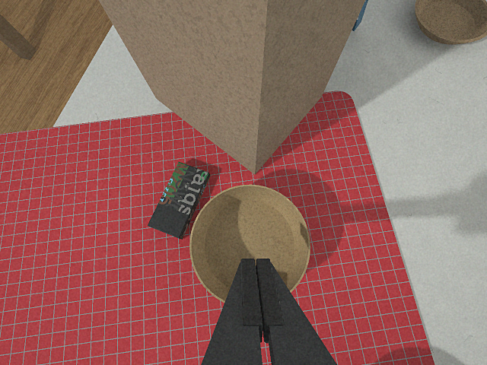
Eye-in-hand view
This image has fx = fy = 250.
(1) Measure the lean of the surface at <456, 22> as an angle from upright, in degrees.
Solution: 90
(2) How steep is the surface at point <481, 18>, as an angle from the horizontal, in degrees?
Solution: 49
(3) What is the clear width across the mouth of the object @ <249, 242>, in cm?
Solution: 7
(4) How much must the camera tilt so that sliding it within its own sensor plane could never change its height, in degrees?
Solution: 17
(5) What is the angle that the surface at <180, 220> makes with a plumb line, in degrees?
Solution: 90
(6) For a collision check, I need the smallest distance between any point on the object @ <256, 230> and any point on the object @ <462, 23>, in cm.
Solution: 20
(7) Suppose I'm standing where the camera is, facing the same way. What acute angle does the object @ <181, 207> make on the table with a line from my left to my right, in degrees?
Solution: 69
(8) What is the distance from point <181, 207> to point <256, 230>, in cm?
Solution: 5
